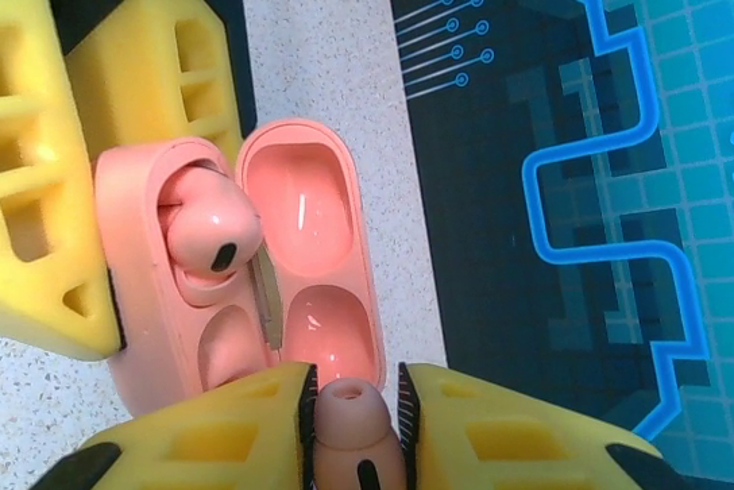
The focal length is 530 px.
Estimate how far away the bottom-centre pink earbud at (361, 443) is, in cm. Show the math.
True size ≈ 1.3 cm
Edge pixels: (315, 443), (400, 443)
Size in the image = 400 - 315 = 85 px
Depth = focal length · true size / size in the image = 530 · 1.3 / 85 = 8.1 cm
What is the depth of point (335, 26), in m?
0.640
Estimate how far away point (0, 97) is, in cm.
7.4
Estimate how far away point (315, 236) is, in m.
0.099
